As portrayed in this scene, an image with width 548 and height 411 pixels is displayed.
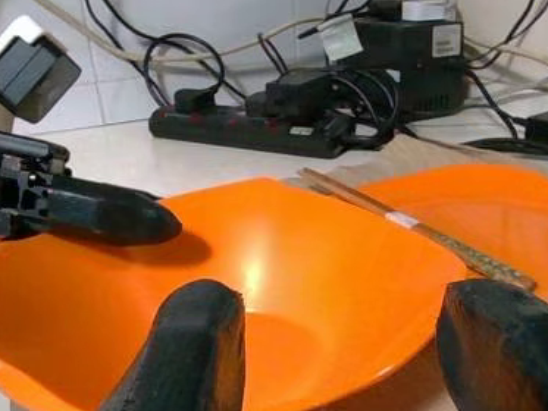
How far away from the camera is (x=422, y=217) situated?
0.41 m

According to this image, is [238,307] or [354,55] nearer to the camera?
[238,307]

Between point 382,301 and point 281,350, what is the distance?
0.188 feet

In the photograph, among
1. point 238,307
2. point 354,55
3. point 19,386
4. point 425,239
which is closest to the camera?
point 238,307

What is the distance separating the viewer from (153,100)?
2.699 ft

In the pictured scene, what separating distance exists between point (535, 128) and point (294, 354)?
0.39 metres

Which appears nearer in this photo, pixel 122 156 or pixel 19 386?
pixel 19 386

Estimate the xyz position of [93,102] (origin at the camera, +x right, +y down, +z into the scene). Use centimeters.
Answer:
(-23.7, -13.5, 80.0)

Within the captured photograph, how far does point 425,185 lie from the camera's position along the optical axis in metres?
0.47

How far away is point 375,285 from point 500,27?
49.9 cm

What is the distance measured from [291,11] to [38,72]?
59.4 cm

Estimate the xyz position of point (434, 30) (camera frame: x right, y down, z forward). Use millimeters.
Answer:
(182, -198, 680)

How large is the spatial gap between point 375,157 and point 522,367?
511 millimetres

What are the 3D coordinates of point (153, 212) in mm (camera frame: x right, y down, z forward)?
(-61, 4, 303)

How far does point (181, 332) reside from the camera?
77 mm

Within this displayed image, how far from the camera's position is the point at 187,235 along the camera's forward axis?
352 millimetres

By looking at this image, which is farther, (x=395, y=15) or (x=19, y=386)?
(x=395, y=15)

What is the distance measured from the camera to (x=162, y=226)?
30.7 centimetres

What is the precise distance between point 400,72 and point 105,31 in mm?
378

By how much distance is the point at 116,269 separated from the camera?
323 millimetres

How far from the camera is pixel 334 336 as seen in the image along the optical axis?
301mm

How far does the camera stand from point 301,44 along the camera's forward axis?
85.9 cm

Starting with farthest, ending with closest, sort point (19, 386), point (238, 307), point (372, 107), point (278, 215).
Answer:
point (372, 107)
point (278, 215)
point (19, 386)
point (238, 307)
